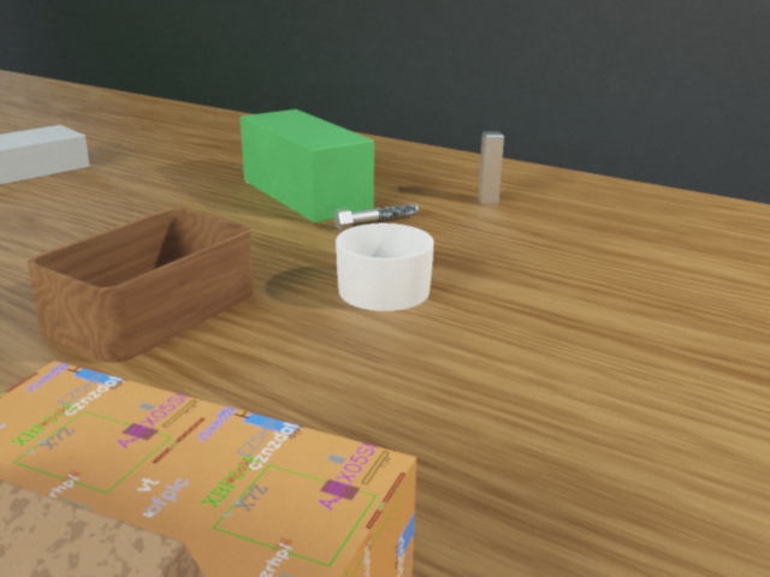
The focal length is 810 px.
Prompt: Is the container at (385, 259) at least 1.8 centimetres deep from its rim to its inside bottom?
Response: Yes

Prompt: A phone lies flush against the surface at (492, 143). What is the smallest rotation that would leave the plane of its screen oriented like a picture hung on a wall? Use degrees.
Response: 1

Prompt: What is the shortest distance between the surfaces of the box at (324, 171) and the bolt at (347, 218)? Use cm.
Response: 1.0

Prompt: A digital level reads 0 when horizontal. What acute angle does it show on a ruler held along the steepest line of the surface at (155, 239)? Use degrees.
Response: 90

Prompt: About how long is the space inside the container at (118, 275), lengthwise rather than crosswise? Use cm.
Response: 9.3

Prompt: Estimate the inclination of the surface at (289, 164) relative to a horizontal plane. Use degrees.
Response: 90

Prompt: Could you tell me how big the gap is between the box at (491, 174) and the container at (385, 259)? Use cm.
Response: 13.7

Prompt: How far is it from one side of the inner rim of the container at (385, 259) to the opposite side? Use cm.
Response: 4.8

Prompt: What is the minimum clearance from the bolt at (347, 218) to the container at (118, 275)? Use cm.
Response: 9.8

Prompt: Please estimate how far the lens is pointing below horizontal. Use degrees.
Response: 25

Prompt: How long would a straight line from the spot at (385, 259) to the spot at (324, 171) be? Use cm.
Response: 14.0

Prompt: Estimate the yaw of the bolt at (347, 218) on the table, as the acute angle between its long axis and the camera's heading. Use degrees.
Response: 65

